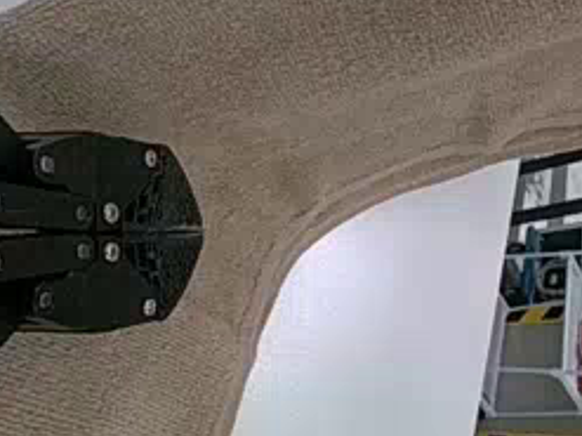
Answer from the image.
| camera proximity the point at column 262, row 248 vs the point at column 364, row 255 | The point at column 262, row 248 |
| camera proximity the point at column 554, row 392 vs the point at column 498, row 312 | The point at column 554, row 392 |
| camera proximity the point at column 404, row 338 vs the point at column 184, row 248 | The point at column 184, row 248 |
